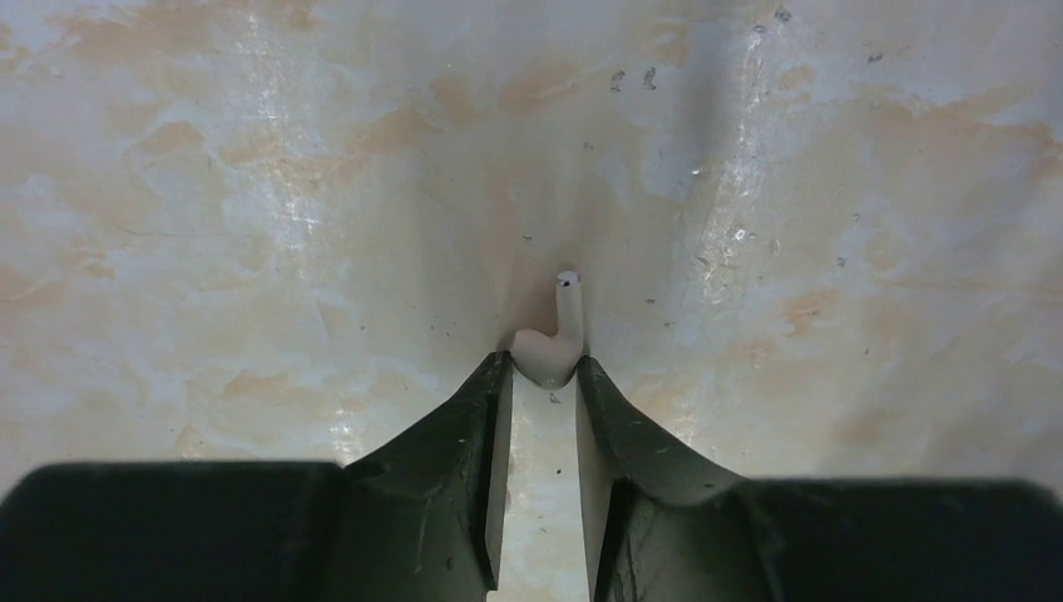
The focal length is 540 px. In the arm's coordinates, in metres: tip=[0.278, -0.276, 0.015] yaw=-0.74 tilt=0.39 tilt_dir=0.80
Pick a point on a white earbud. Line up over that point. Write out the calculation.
White earbud: pixel (544, 354)
Where the gripper would land: (540, 370)
Error right in the picture: about 0.001 m
Error up in the picture: about 0.005 m
Picture right, in the arm's axes = (cos(yaw), sin(yaw)) = (cos(-0.74), sin(-0.74)) = (0.738, -0.674)
Picture up, in the arm's axes = (-sin(yaw), cos(yaw)) = (0.674, 0.738)
Move = error right * picture right + error up * picture up = 0.001 * (0.738, -0.674) + 0.005 * (0.674, 0.738) = (0.004, 0.003) m
Goal = tip + move = (0.278, -0.276) + (0.004, 0.003) = (0.282, -0.273) m
Distance to move = sqrt(0.004^2 + 0.003^2) = 0.005 m
Lined up already (within 0.02 m)? 0.005 < 0.02, so yes
